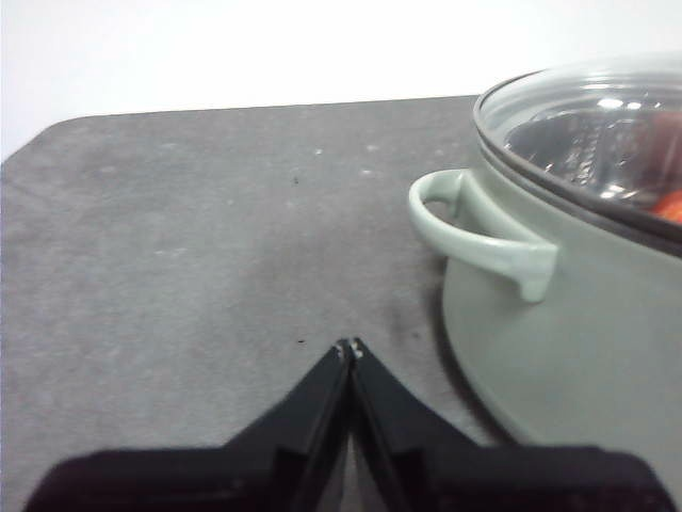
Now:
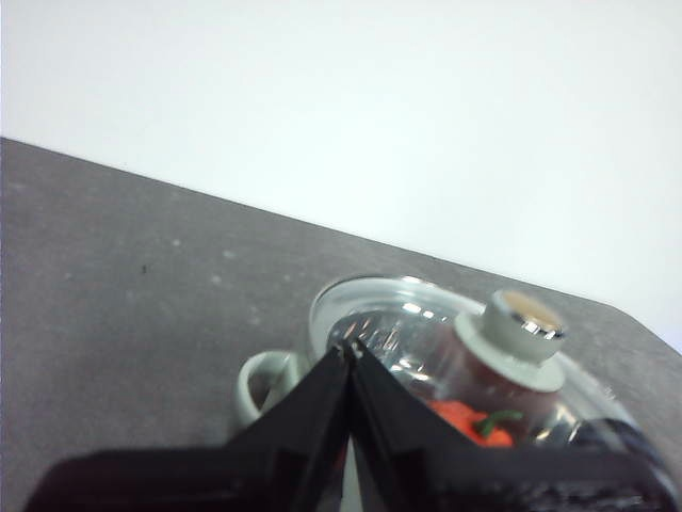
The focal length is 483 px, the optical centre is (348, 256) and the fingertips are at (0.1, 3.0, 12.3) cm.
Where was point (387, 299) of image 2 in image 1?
[573, 99]
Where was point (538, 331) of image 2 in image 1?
out of view
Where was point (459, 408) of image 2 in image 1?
out of view
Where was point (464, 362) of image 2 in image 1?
out of view
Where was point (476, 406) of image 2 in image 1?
out of view
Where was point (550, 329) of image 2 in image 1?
out of view
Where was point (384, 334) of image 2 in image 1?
[576, 145]
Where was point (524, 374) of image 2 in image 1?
out of view
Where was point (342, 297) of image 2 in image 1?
[509, 108]
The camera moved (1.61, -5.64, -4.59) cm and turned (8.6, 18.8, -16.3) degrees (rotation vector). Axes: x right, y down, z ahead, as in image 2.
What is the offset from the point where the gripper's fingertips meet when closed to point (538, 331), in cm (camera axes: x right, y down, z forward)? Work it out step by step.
Match in image 1: out of view, so can't triangulate
Depth by eye ~ 26.2 cm
Right of the camera = (x - centre x) * depth / focal length = (538 - 348) * 26.2 / 483 = 10.3 cm
Down from the camera = (y - centre y) * depth / focal length = (331 - 256) * 26.2 / 483 = 4.1 cm
Offset = (right, down, depth) - fingertips = (10.3, 4.1, 26.2) - (0.1, 3.0, 12.3) = (10.2, 1.1, 13.9) cm
Between the fingers? no
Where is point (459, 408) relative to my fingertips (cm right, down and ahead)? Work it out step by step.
Match in image 1: out of view, so can't triangulate
Depth by eye ~ 28.4 cm
Right of the camera = (x - centre x) * depth / focal length = (459 - 348) * 28.4 / 483 = 6.5 cm
Down from the camera = (y - centre y) * depth / focal length = (408 - 256) * 28.4 / 483 = 8.9 cm
Offset = (right, down, depth) - fingertips = (6.5, 8.9, 28.4) - (0.1, 3.0, 12.3) = (6.4, 5.9, 16.1) cm
Between the fingers? no
